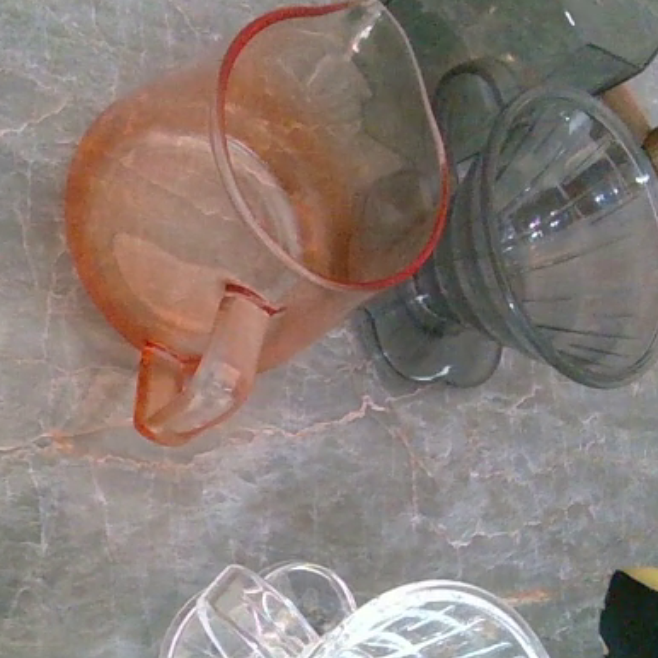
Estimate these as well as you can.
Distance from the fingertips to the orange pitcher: 19.5 cm.
